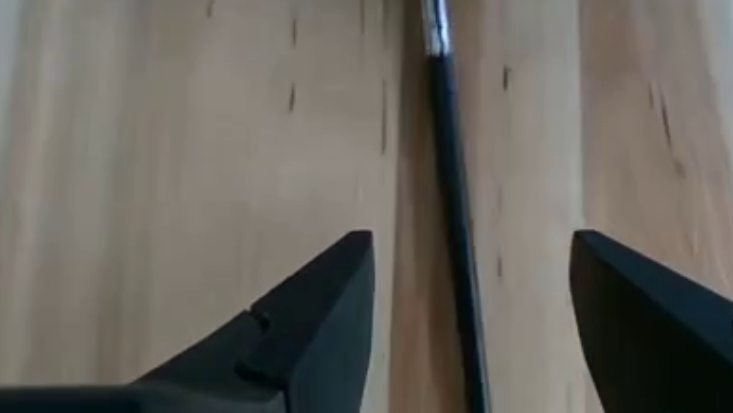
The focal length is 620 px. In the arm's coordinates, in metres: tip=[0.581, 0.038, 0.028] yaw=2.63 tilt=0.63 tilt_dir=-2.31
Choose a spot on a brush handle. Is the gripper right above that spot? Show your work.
Brush handle: at (453, 243)
Where the gripper would land: (454, 260)
Offset right in the image ≈ 0.000 m
Offset up in the image ≈ 0.004 m
Image right, in the arm's axes = (cos(yaw), sin(yaw)) = (cos(2.63), sin(2.63)) = (-0.872, 0.490)
Image up, in the arm's axes = (-sin(yaw), cos(yaw)) = (-0.490, -0.872)
Move = offset right · image right + offset up · image up = 0.000 · (-0.872, 0.490) + 0.004 · (-0.490, -0.872) = (-0.002, -0.003) m
New position = tip + move = (0.581, 0.038) + (-0.002, -0.003) = (0.579, 0.035) m
Distance to move = √((-0.002)² + (-0.003)²) = 0.004 m
Lined up (within 0.02 m)? 0.004 < 0.02, so yes
